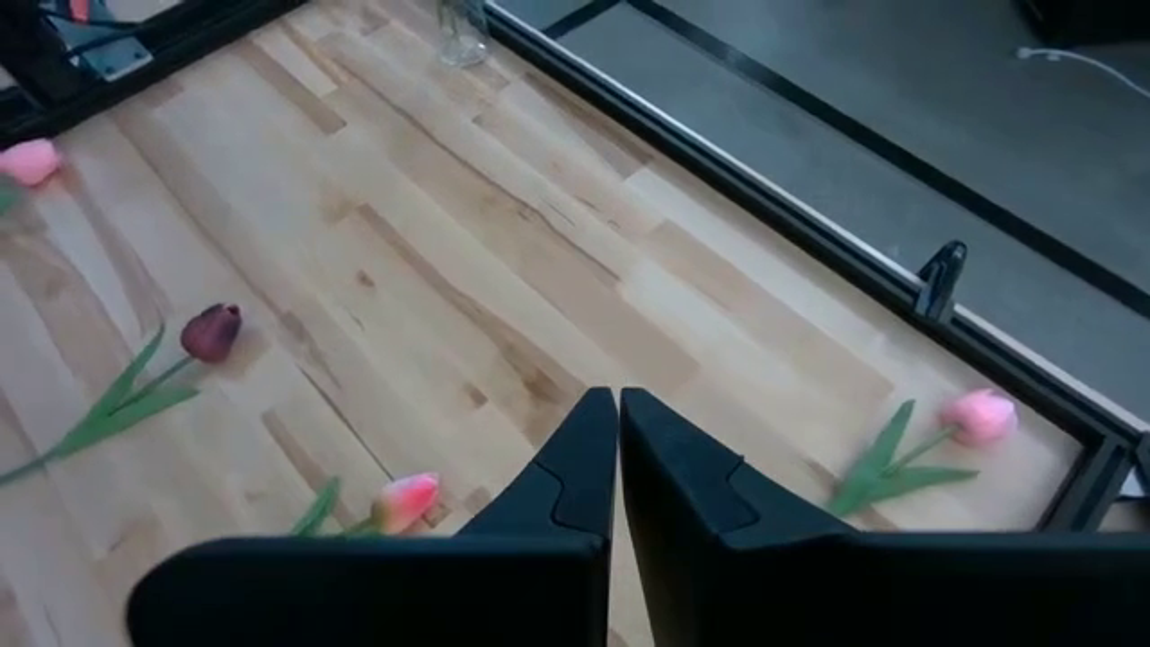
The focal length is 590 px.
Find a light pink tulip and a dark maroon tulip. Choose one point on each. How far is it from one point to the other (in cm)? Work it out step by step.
Light pink tulip: at (983, 416), depth ≈ 39.7 cm
Dark maroon tulip: at (209, 333), depth ≈ 43.6 cm
Gap across the image ≈ 55.7 cm
Depth gap = 43.6 - 39.7 = 3.9 cm
Straight-line distance = sqrt(gap across the image^2 + depth gap^2) = sqrt(55.7^2 + 3.9^2) = 55.8 cm
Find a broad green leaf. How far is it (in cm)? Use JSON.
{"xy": [865, 475], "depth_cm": 39.6}
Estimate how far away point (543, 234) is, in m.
0.507
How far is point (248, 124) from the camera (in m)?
0.580
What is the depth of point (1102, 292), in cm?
143.1
